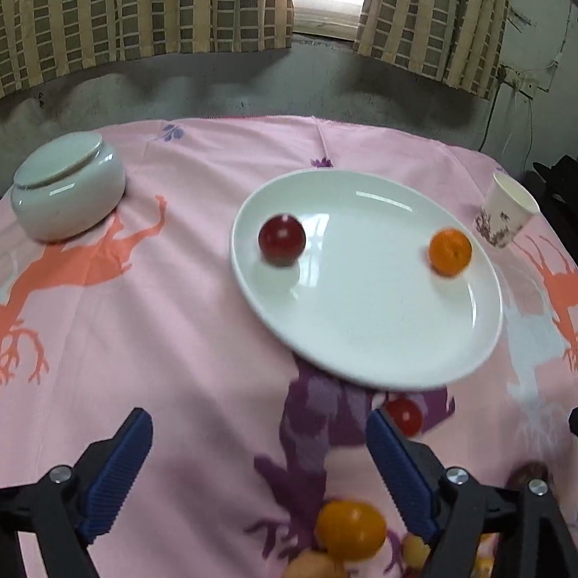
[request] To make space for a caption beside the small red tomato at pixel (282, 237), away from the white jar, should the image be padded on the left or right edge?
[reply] right
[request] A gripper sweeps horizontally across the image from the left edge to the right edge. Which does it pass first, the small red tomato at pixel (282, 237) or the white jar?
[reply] the white jar
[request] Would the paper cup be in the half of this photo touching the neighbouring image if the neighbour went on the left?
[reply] no
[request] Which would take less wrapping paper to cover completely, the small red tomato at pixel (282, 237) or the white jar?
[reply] the small red tomato
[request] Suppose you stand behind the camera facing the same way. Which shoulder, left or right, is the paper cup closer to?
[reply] right
